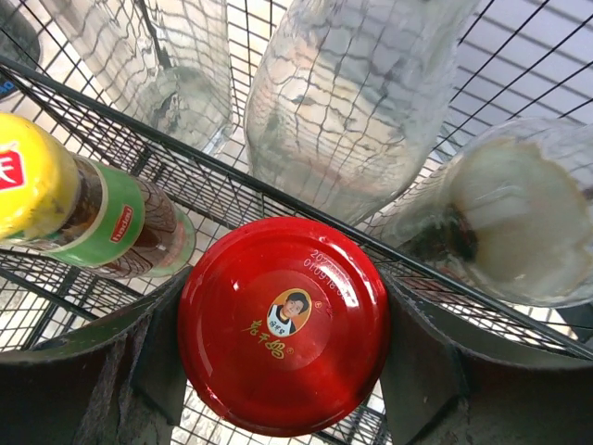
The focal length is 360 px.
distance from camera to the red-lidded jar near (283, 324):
10.9 cm
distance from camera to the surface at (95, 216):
11.3 cm
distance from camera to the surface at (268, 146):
10.3 cm
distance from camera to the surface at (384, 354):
11.3 cm
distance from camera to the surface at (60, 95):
12.7 cm
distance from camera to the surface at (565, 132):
9.8 cm
